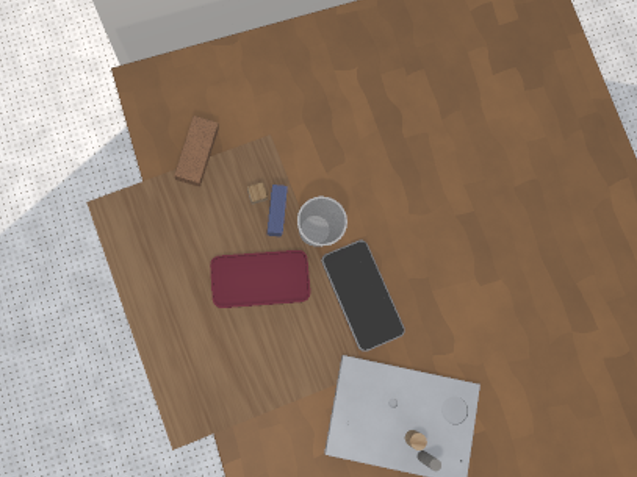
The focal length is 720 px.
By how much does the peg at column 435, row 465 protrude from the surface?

6.8 centimetres

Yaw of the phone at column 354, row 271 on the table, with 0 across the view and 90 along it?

67°

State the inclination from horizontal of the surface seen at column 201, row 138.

0°

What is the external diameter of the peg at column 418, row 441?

2.3 centimetres

